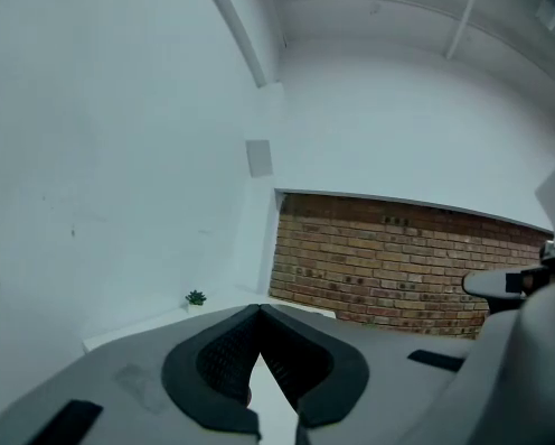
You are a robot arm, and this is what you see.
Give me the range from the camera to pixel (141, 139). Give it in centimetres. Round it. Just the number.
32
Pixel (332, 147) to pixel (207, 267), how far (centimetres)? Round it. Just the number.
96
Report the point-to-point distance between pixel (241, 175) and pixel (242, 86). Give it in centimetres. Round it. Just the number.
51
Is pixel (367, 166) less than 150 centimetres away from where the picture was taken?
Yes.
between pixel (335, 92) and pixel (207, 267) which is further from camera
pixel (335, 92)
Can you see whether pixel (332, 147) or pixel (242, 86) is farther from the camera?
pixel (332, 147)
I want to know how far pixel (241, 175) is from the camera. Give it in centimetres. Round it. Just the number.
89
